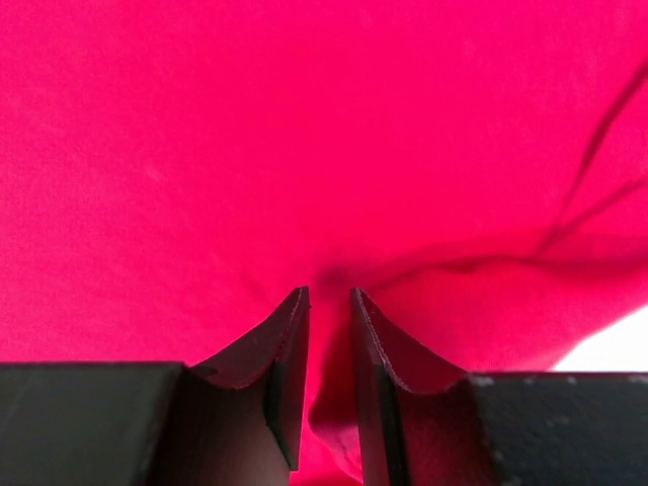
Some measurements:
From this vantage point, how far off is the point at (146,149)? 142 mm
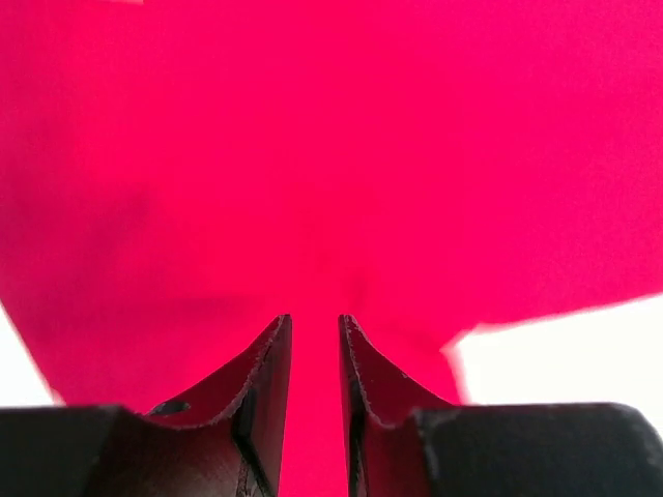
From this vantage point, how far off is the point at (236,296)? 219 mm
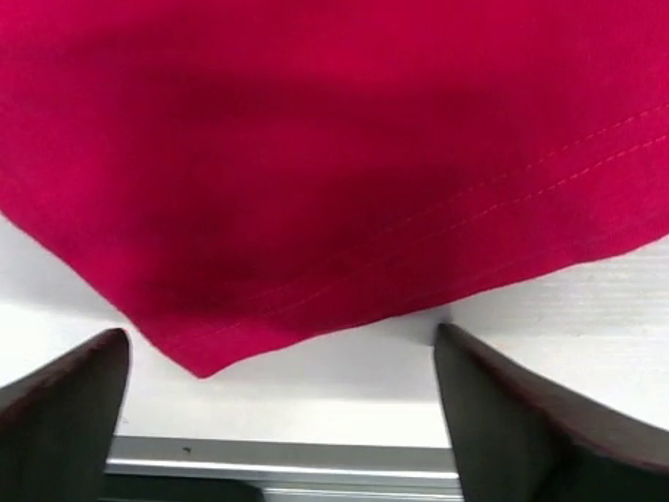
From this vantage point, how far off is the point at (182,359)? 162 mm
